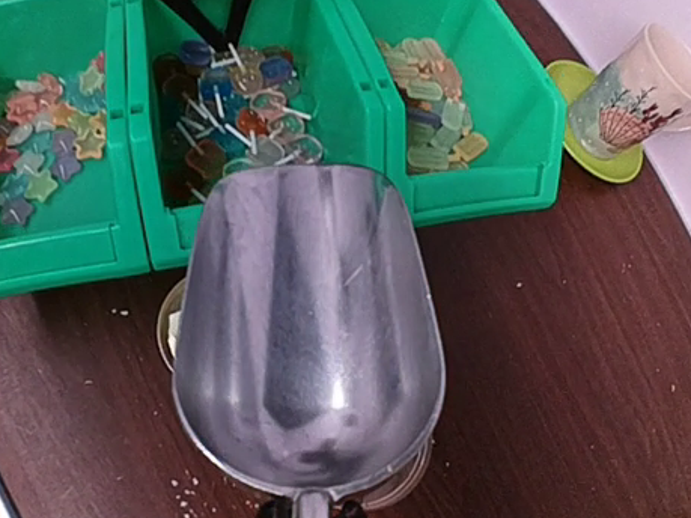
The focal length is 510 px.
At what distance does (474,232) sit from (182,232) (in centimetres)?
26.1

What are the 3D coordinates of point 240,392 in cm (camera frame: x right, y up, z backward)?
(-2.2, -2.8, -10.4)

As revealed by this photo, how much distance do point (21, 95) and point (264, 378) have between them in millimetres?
304

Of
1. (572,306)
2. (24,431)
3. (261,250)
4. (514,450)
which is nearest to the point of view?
(261,250)

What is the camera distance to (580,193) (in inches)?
18.71

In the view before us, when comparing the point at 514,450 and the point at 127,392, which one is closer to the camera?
the point at 127,392

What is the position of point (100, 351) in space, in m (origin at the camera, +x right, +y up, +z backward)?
(-0.157, -0.061, -0.300)

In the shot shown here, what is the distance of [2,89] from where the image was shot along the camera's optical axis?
0.283 metres

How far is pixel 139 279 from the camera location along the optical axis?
32.2 centimetres

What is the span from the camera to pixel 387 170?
0.255 metres

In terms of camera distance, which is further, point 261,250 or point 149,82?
point 149,82

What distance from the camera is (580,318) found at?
1.402 ft

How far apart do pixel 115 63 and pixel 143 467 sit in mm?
239

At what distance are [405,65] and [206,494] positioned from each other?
328 mm

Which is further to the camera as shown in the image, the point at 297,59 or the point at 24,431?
the point at 297,59

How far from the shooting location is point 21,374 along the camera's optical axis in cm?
27.7

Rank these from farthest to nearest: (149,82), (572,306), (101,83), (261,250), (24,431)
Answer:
(572,306) → (101,83) → (24,431) → (149,82) → (261,250)

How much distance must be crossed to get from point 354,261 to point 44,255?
0.553 ft

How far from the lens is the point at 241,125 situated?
305 mm

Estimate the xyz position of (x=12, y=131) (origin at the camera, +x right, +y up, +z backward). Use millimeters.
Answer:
(-219, 84, -280)

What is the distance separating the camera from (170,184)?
0.286 m

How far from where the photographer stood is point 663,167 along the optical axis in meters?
0.539

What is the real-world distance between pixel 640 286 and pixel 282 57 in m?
0.409
